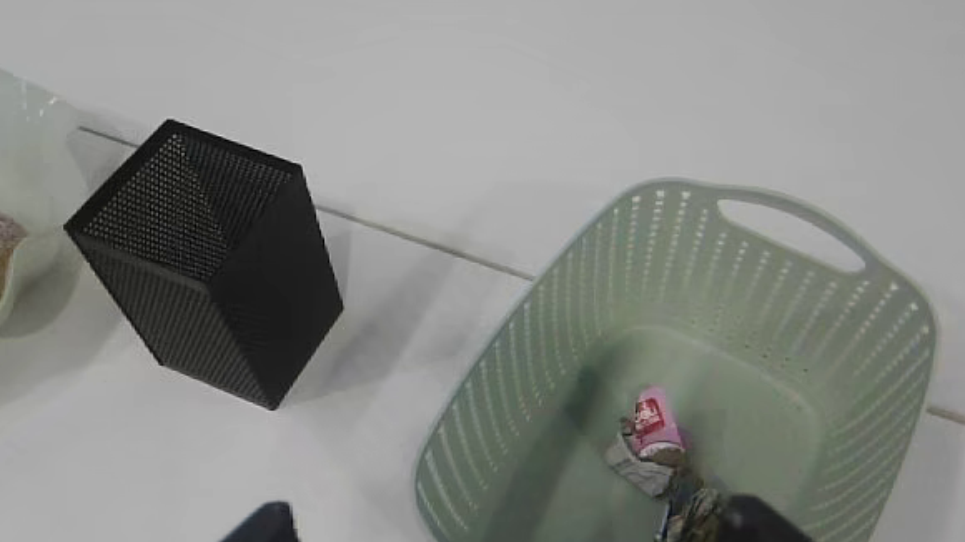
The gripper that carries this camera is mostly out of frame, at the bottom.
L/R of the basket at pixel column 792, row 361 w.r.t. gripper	right
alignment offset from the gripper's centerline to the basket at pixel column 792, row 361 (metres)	right: 0.150, down: 0.101
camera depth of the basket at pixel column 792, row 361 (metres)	0.408
